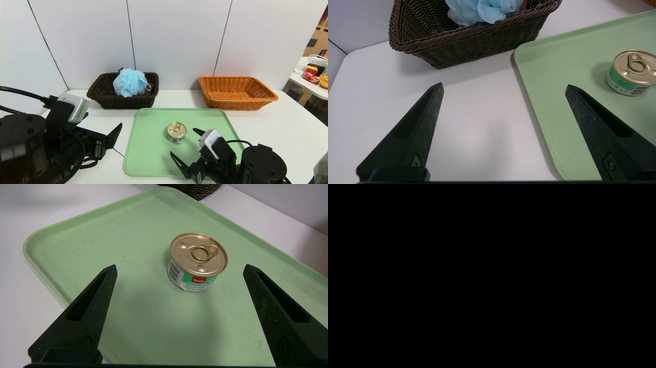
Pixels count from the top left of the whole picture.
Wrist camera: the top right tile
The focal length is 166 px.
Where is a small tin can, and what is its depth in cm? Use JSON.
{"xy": [633, 72], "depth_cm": 23.8}
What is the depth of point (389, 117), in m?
0.312
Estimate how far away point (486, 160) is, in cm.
24.1
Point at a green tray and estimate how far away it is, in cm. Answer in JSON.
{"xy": [558, 76], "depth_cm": 29.8}
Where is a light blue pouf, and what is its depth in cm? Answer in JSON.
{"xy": [481, 8], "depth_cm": 23.9}
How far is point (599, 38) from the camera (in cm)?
33.0
